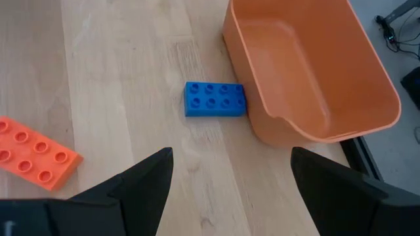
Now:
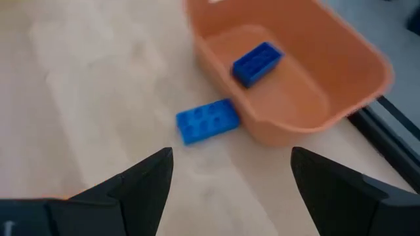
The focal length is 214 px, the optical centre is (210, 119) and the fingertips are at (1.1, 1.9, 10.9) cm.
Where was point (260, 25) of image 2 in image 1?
[292, 26]
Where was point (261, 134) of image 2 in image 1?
[264, 129]
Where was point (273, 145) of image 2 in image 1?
[270, 143]
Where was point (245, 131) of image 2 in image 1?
[247, 122]
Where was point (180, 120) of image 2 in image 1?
[189, 89]
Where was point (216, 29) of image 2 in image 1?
[250, 14]
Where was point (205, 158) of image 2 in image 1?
[202, 135]
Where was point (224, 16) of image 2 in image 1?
[264, 4]
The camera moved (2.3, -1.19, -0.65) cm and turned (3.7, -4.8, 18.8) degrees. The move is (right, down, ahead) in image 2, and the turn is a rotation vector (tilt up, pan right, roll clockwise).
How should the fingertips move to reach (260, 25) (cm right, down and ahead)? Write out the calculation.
Same point in image 1: (292, 26)
Lens distortion: small
Without the rotation = (292, 26) rotated by (-3.7, 4.8, -18.8) degrees = (277, 15)
Shift in x = 277 − 260 = 17 px
Pixels from centre = 277 − 210 = 67 px
Depth = (focal length × move right − pixels from centre × move ahead) ÷ shift = (214 × 2.3 − 67 × (-0.65)) ÷ 17 = (492.2 − (-43.55)) ÷ 17 = 535.75 ÷ 17 = 31.5 cm
Right of the camera = (x − centre x) × depth ÷ focal length = (260 − 210) × 31.5 ÷ 214 = 7.4 cm
Down from the camera = (y − centre y) × depth ÷ focal length = (25 − 119) × 31.5 ÷ 214 = -13.8 cm
From the fingertips = (right, down, depth) − fingertips = (7.4, -13.8, 31.5) − (1.1, 1.9, 10.9) = (6.3, -15.7, 20.6) cm
Between the fingers? no
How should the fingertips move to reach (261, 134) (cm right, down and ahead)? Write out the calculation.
Same point in image 1: (264, 129)
Lens distortion: small
Without the rotation = (264, 129) rotated by (-3.7, 4.8, -18.8) degrees = (286, 122)
Shift in x = 286 − 261 = 25 px
Pixels from centre = 286 − 210 = 76 px
Depth = (focal length × move right − pixels from centre × move ahead) ÷ shift = (214 × 2.3 − 76 × (-0.65)) ÷ 25 = (492.2 − (-49.4)) ÷ 25 = 541.6 ÷ 25 = 21.7 cm
Right of the camera = (x − centre x) × depth ÷ focal length = (261 − 210) × 21.7 ÷ 214 = 5.2 cm
Down from the camera = (y − centre y) × depth ÷ focal length = (134 − 119) × 21.7 ÷ 214 = 1.5 cm
From the fingertips = (right, down, depth) − fingertips = (5.2, 1.5, 21.7) − (1.1, 1.9, 10.9) = (4.1, -0.4, 10.8) cm
Between the fingers? no
